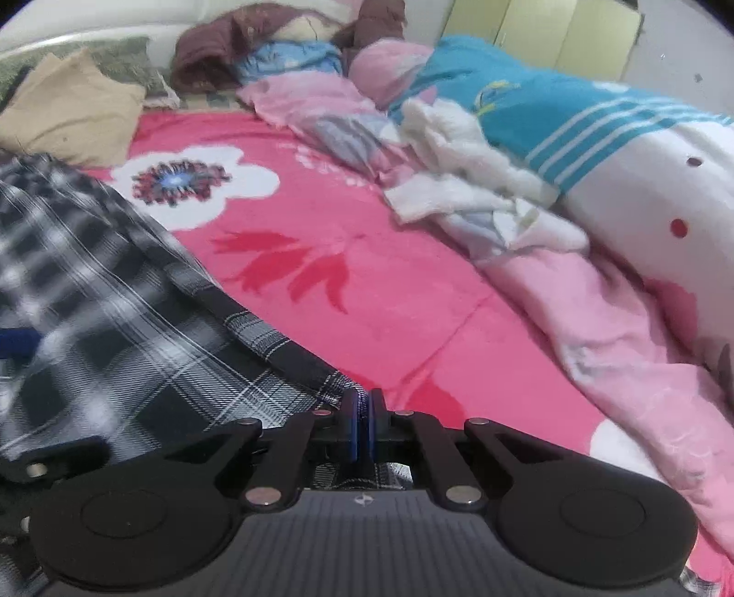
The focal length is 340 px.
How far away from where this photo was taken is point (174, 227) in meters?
0.289

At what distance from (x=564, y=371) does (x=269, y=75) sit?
880 millimetres

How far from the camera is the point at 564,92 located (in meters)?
0.337

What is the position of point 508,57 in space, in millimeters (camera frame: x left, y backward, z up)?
(-316, -542, 561)

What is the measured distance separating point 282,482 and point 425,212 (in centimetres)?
36.0

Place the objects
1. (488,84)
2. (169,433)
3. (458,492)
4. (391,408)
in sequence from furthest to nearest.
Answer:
(488,84), (391,408), (169,433), (458,492)

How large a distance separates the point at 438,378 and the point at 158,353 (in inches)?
7.27

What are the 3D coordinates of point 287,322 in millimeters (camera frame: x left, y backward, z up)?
(53, -240, -5)

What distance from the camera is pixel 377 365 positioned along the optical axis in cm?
23.3

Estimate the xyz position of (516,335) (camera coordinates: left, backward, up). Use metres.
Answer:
(-0.138, -0.289, -0.019)

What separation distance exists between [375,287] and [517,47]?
1.817m

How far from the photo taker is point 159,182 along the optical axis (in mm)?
345

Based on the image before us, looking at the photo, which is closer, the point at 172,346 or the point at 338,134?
the point at 172,346

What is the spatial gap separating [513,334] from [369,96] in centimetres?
69.4

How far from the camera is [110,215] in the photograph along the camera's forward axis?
0.800 ft

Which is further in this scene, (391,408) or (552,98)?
(552,98)

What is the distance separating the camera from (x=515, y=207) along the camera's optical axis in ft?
1.198

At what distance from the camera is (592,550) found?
0.119ft

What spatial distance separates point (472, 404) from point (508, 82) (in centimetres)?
56.9

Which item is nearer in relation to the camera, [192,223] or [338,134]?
[192,223]

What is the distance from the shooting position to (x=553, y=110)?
34.4 centimetres

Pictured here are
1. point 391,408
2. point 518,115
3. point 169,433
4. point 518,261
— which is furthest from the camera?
point 518,115

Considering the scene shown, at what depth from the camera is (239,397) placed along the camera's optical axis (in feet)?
0.562
